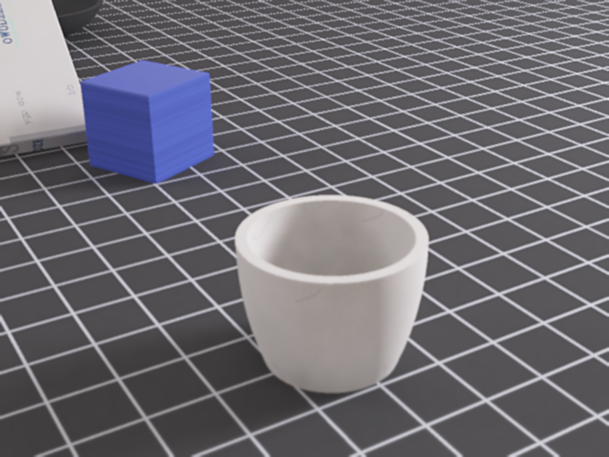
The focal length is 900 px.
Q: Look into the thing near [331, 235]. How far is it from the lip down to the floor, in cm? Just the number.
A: 3
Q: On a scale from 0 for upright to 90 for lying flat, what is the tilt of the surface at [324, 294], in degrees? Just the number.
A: 1
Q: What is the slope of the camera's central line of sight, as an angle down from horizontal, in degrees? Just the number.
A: 26
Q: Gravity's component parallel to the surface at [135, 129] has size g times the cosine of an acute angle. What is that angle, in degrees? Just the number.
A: 0
